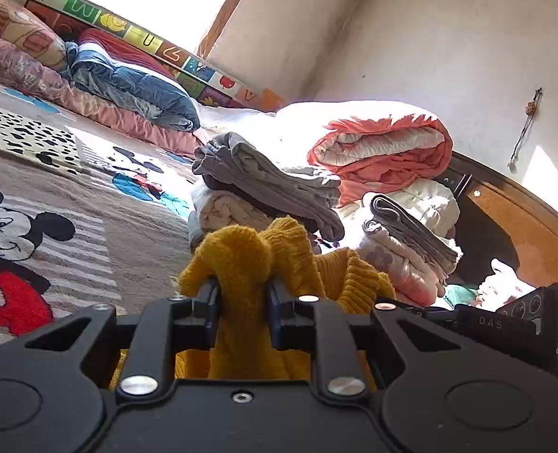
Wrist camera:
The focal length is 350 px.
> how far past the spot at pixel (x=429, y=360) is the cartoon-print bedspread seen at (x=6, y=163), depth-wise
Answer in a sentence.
The cartoon-print bedspread seen at (x=6, y=163) is more remote from the camera than the spot at pixel (x=429, y=360) by 13.5 inches.
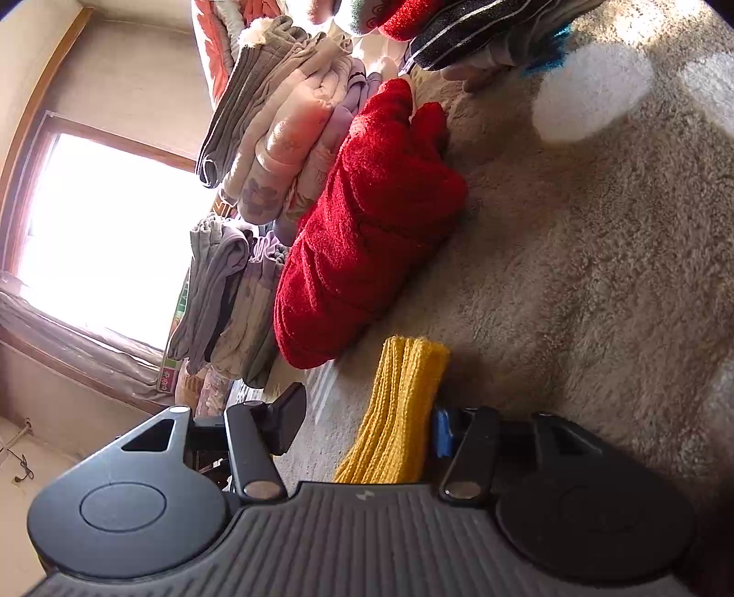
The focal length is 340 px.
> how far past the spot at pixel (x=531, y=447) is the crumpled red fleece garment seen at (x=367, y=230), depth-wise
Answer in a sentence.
The crumpled red fleece garment seen at (x=367, y=230) is more remote from the camera than the spot at pixel (x=531, y=447) by 3.3 inches.
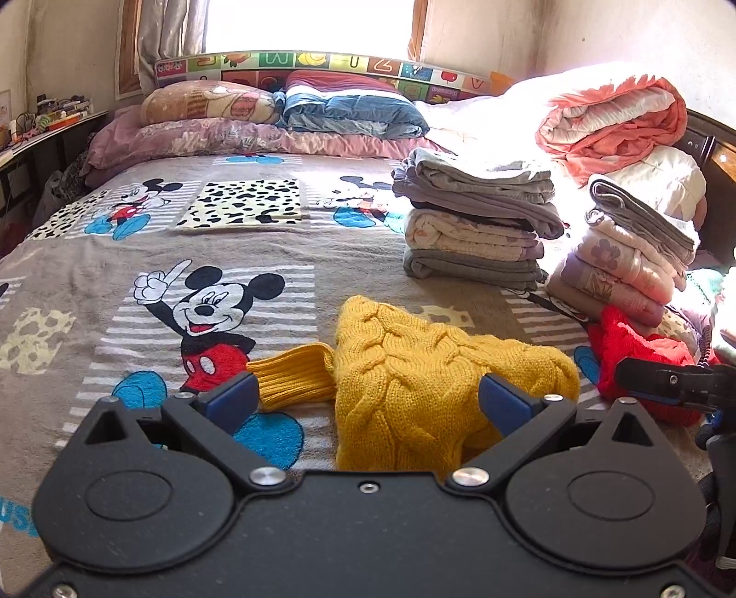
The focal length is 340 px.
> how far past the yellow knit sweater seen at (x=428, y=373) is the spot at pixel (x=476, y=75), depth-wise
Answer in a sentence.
The spot at pixel (x=476, y=75) is more remote from the camera than the yellow knit sweater seen at (x=428, y=373) by 49.8 inches.
